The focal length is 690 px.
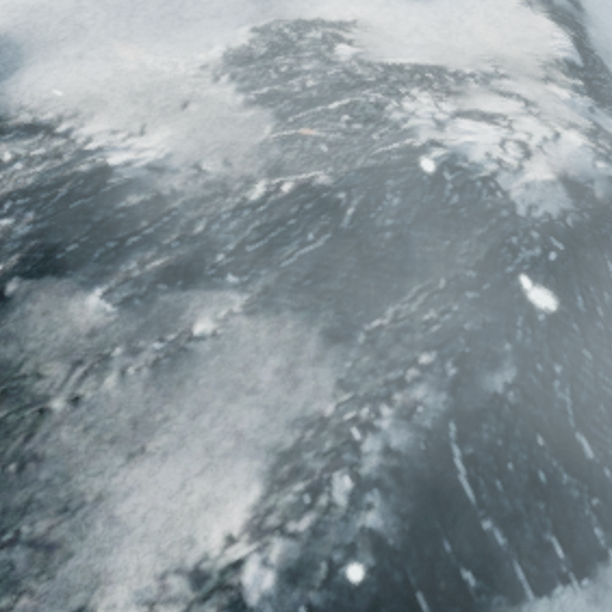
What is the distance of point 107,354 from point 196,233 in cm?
63

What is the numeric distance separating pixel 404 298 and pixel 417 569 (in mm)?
1007

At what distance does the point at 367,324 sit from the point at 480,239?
1.95 ft

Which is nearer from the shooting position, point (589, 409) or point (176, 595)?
point (176, 595)

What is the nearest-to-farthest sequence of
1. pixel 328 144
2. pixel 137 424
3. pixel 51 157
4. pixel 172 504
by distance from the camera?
pixel 172 504, pixel 137 424, pixel 328 144, pixel 51 157

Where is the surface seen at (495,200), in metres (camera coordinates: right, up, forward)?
(0.83, 0.46, 2.91)

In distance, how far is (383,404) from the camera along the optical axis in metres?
2.60

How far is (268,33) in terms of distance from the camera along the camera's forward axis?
164 inches

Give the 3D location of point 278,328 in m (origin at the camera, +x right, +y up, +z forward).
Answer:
(-0.08, -0.08, 2.79)

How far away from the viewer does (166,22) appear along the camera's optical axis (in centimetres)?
430

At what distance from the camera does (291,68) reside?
381 cm

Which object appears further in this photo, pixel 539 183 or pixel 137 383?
pixel 539 183

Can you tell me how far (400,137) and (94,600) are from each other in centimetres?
214

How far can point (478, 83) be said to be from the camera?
3638 mm

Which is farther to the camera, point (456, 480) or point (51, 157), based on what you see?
point (51, 157)

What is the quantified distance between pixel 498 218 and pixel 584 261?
1.39 feet

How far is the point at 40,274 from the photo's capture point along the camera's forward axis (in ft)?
10.2

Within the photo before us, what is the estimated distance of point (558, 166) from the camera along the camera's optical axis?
310 cm

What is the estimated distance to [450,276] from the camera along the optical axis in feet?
9.10

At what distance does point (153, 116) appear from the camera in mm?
3640

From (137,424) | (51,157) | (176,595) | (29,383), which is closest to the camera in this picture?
(176,595)

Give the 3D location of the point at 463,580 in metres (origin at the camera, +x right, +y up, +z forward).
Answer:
(0.55, -0.93, 2.34)

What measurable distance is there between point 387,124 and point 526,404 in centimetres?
149
